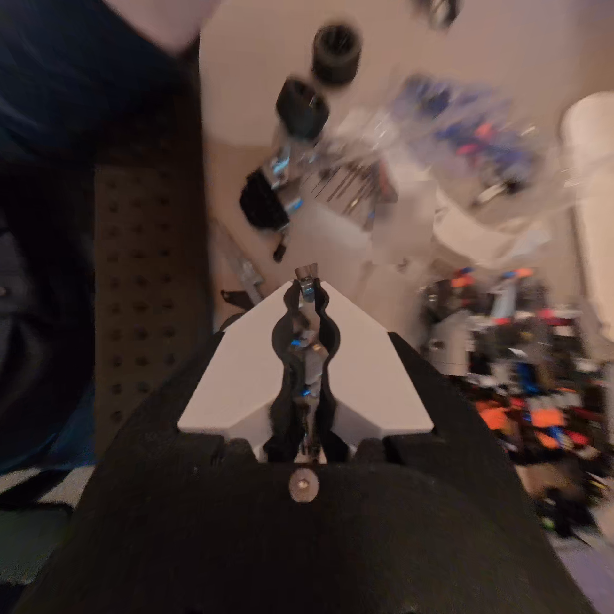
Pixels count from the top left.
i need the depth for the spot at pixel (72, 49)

16.3 centimetres

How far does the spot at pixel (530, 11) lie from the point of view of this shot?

24.6 centimetres

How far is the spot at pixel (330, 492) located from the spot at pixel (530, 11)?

42.7 centimetres

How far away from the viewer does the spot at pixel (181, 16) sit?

15.3 centimetres

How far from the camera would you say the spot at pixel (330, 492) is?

4.9 centimetres

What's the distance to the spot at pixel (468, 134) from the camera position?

23.7 centimetres

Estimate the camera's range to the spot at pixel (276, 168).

22.2 centimetres

